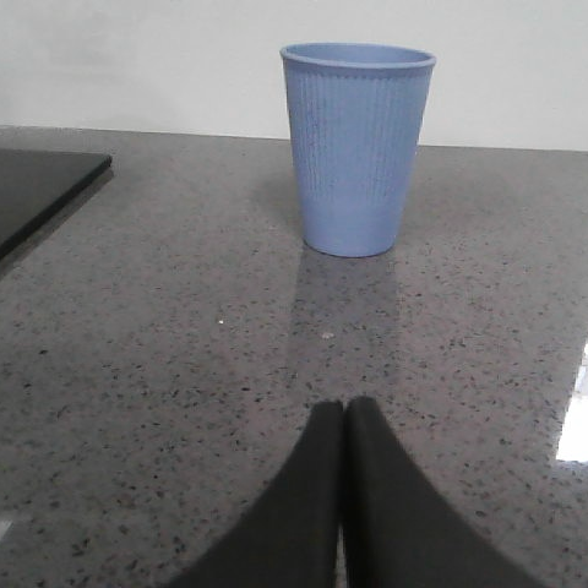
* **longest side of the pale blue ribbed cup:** 122 mm
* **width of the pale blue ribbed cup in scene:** 66 mm
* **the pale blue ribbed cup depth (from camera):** 298 mm
